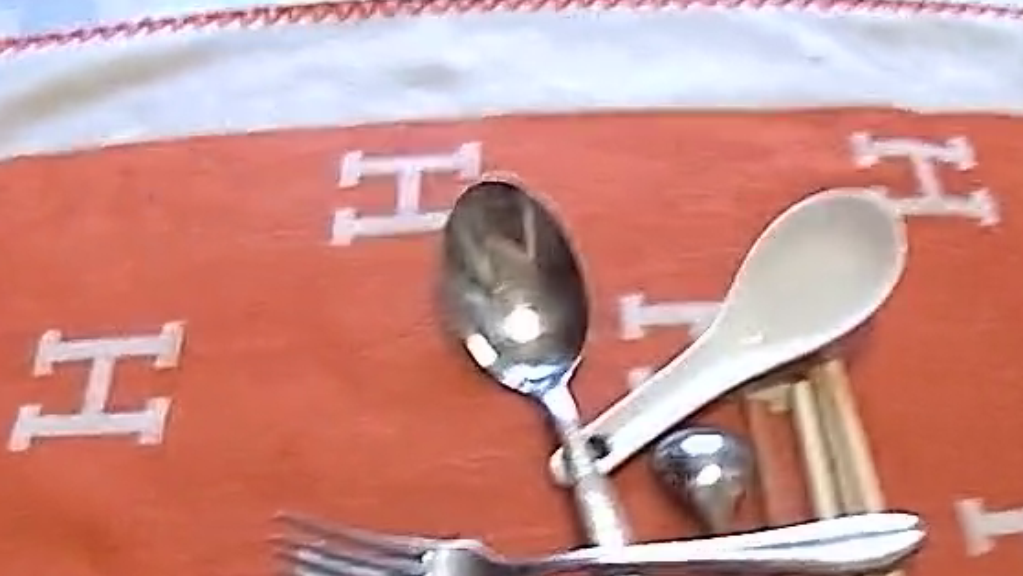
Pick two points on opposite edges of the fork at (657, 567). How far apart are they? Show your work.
Physical span: about 15.4 cm
Edge pixels: (281, 570), (895, 566)
Span in the image = sqrt((895 - 281)^2 + (570 - 566)^2) = 614 px
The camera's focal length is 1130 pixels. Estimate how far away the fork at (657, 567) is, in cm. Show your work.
Distance from the camera = focal length * physical span / span in the image = 1130 * 15.4 / 614 = 28.3 cm
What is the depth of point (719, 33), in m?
0.42
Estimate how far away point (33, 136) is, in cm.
37.7
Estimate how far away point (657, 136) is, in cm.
38.0
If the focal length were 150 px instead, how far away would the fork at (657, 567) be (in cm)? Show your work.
Distance from the camera = focal length * physical span / span in the image = 150 * 15.4 / 614 = 3.8 cm
